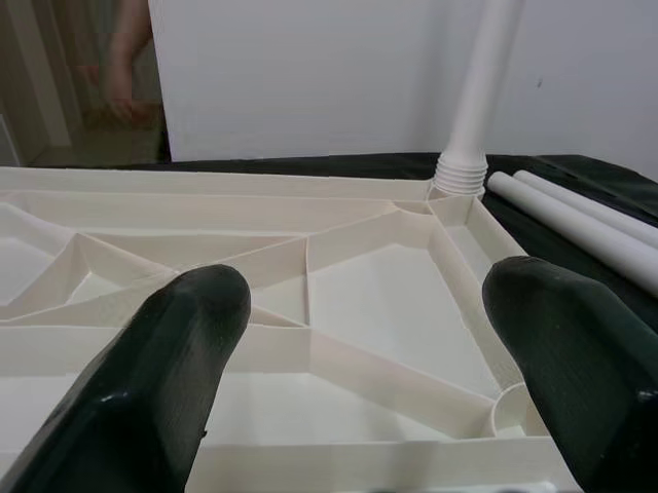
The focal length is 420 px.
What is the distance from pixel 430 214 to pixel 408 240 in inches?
1.05

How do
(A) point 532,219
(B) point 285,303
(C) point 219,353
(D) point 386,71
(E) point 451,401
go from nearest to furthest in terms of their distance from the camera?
1. (C) point 219,353
2. (E) point 451,401
3. (B) point 285,303
4. (A) point 532,219
5. (D) point 386,71

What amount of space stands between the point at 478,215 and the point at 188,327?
30.8 centimetres

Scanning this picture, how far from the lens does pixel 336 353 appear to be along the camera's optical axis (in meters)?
0.201

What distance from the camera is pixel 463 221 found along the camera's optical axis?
358mm

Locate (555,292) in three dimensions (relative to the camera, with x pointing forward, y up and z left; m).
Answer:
(0.076, -0.008, -0.040)

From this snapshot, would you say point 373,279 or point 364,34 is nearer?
point 373,279

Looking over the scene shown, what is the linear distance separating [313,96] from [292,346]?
387mm

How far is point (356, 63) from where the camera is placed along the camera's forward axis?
0.504 metres

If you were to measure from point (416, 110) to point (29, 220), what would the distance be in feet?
1.445

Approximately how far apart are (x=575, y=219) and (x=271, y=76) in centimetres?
36.2

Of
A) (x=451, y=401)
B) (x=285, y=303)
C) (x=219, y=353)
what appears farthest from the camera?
(x=285, y=303)

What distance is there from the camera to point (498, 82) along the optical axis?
1.033 feet

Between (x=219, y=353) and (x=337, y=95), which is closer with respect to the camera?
(x=219, y=353)

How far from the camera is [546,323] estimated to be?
3.09 inches

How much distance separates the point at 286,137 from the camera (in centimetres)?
53.1

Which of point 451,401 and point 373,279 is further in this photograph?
point 373,279

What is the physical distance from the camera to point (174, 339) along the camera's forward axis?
2.56 inches

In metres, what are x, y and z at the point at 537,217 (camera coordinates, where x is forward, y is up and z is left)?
(0.384, 0.028, -0.186)

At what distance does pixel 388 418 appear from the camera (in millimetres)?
195

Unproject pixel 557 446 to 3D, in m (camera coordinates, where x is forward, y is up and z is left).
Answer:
(0.076, -0.037, -0.041)

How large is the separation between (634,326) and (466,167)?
0.288 m

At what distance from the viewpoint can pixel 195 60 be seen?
0.470 m
